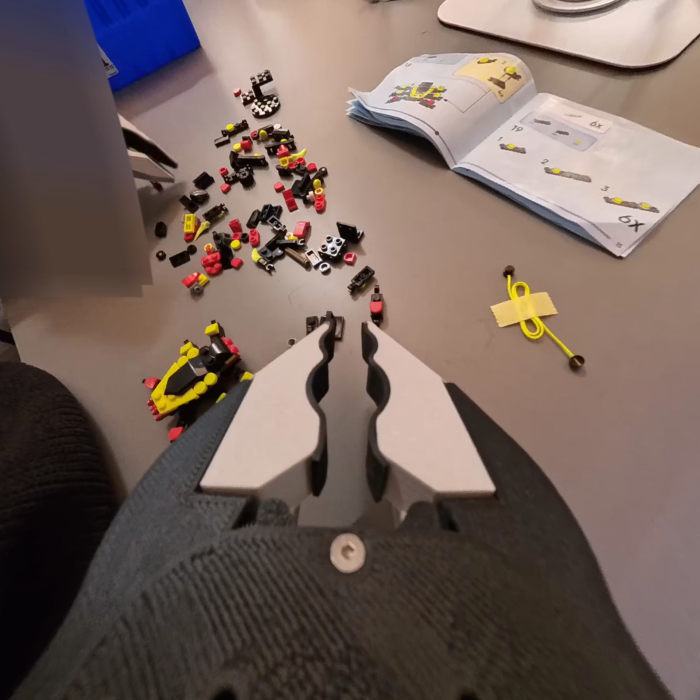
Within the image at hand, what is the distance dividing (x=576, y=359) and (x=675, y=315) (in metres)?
0.061

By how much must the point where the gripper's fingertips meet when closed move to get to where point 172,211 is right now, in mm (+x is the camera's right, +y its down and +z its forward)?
(-170, -118, 128)

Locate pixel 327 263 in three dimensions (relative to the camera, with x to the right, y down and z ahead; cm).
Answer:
(-1.7, -6.6, 22.2)

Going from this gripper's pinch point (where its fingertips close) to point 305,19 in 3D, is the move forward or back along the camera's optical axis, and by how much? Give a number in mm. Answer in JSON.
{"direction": "forward", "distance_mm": 215}

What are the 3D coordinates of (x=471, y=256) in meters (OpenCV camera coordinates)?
(0.084, -0.064, 0.201)

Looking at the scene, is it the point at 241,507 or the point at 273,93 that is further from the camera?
the point at 273,93

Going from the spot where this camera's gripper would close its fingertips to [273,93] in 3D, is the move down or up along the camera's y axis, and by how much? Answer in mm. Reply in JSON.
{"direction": "up", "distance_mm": 267}

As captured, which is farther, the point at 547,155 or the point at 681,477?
the point at 547,155

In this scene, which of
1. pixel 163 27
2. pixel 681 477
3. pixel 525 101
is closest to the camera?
pixel 681 477

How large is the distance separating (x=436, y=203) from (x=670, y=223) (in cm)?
14.3

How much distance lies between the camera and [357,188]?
0.805ft

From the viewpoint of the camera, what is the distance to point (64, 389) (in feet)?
0.723

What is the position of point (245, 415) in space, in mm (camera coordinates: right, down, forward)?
(-29, 18, 81)

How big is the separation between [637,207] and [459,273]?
4.55 inches

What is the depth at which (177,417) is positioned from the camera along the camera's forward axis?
0.652 feet

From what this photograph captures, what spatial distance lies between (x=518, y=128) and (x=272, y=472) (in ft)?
0.970

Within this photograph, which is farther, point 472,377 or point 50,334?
point 50,334

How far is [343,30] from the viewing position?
341 mm

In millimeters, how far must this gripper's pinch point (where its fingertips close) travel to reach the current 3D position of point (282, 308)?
82

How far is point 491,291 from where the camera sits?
0.620 ft

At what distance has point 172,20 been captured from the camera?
0.363 metres

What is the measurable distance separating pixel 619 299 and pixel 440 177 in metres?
0.150

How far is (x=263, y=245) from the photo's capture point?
0.794 feet

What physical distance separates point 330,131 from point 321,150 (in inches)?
0.99

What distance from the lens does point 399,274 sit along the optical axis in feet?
0.680

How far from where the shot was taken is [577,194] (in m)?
0.198

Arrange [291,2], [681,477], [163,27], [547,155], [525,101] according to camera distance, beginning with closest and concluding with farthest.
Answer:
[681,477] < [547,155] < [525,101] < [163,27] < [291,2]
